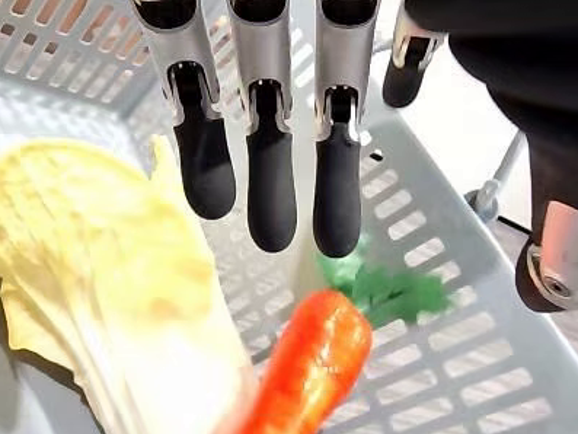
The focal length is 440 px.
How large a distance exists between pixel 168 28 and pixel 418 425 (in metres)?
0.210

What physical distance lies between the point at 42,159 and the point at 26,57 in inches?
4.30

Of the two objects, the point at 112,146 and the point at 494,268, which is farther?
the point at 112,146

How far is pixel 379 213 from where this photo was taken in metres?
0.244

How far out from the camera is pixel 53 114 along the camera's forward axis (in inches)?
12.33

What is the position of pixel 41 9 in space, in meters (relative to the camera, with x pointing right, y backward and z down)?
(-0.144, -0.266, -0.121)

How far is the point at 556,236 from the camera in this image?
10.8 centimetres

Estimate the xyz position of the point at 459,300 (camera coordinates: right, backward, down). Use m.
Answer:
(0.085, -0.215, 0.042)

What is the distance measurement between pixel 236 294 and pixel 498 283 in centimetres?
15.9

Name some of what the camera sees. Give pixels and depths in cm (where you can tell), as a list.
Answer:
- pale yellow leafy cabbage (112,277)
- carrot (278,424): 17.7 cm

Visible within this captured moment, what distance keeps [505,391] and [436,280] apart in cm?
5.9

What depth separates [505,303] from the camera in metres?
0.202

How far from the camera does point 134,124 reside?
1.134ft

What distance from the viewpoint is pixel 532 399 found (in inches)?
7.61

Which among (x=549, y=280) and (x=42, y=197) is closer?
(x=549, y=280)

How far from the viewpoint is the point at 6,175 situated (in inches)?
8.50

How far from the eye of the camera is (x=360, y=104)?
0.134 m
